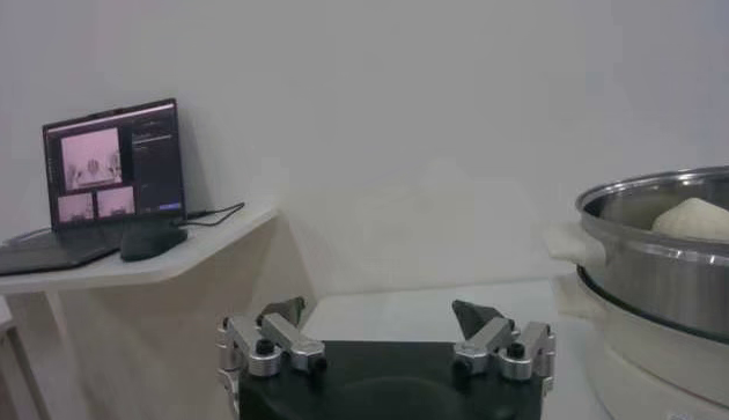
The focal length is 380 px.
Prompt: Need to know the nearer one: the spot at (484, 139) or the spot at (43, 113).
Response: spot at (484, 139)

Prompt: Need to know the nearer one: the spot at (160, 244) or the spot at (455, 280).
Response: spot at (160, 244)

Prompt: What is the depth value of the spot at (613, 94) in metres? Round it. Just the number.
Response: 0.63

